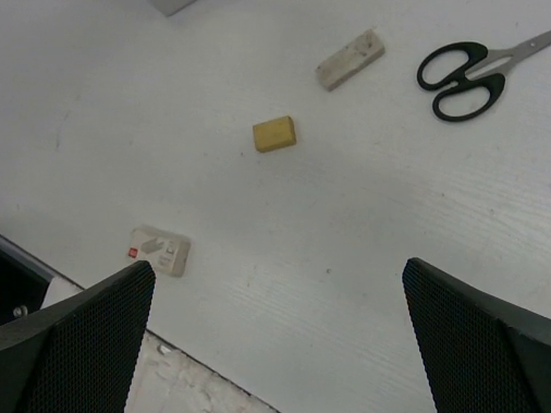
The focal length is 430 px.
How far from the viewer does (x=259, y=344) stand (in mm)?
339

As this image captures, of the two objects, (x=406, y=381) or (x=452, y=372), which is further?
(x=406, y=381)

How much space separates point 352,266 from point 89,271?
25.5 centimetres

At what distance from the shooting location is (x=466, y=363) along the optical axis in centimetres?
9.9

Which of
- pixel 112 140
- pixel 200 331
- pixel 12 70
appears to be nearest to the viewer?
pixel 200 331

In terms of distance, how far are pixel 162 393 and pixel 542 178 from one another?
33.5cm

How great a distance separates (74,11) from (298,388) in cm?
45.4

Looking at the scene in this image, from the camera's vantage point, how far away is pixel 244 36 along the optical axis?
387 millimetres

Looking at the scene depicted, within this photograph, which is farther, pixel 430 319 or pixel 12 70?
pixel 12 70

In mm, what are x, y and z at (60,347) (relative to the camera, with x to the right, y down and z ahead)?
(-44, 29, 88)

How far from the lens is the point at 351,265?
0.322 metres

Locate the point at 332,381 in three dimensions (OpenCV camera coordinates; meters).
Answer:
(0.042, 0.130, 0.314)

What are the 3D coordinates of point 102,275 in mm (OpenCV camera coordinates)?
(-164, 65, 407)

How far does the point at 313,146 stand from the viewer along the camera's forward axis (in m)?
0.347

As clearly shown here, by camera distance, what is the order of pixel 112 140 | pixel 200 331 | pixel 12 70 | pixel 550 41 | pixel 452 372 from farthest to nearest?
pixel 12 70 > pixel 112 140 > pixel 200 331 > pixel 550 41 > pixel 452 372

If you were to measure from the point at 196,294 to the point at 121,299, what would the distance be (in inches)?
9.89

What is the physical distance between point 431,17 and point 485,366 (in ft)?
1.002

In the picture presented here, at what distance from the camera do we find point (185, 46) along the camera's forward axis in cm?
41.0

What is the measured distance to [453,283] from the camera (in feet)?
0.375

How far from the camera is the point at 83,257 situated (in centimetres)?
41.9

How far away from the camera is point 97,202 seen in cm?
42.3

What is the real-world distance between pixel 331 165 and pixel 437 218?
0.090m
